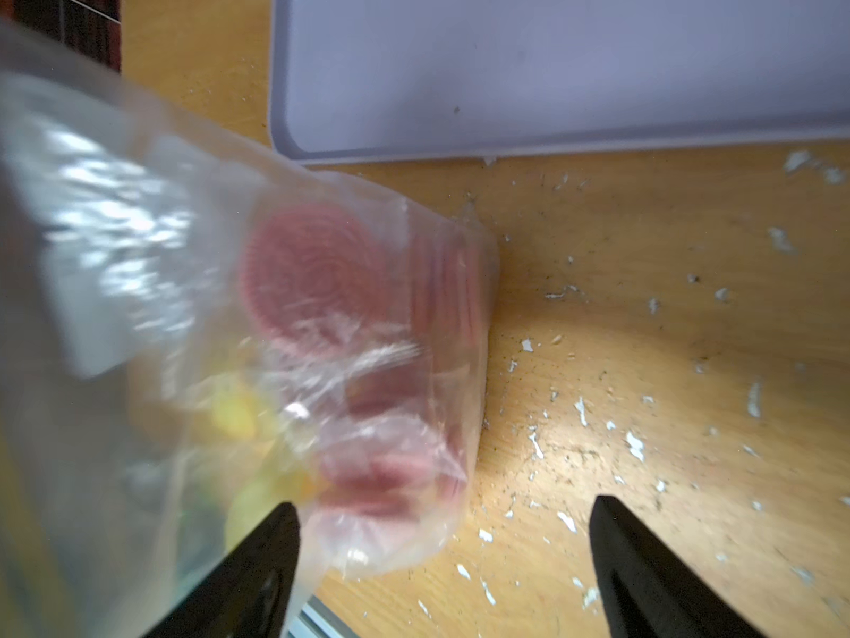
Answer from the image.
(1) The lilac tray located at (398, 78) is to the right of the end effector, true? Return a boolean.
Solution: False
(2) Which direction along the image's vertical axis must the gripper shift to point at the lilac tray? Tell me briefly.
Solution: Looks like up.
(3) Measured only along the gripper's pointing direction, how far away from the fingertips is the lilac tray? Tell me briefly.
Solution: The lilac tray: 18.4cm.
